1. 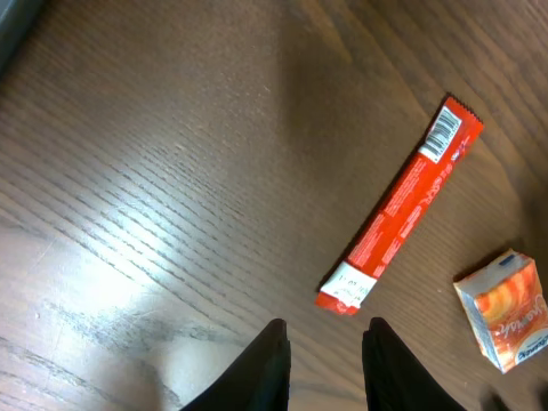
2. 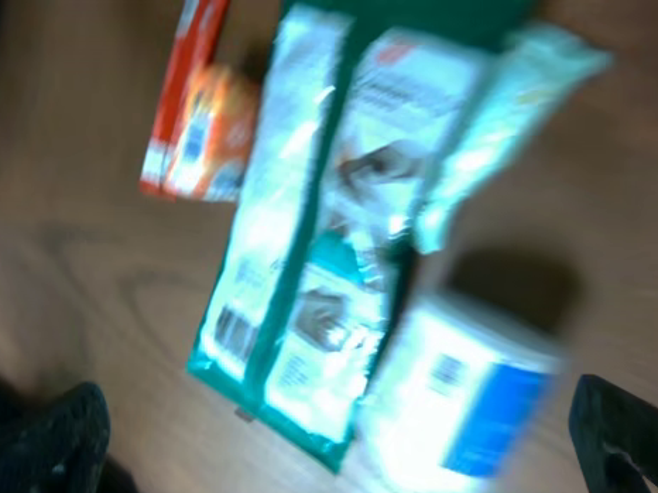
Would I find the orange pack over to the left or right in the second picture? Left.
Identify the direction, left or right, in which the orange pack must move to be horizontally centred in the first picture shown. Left.
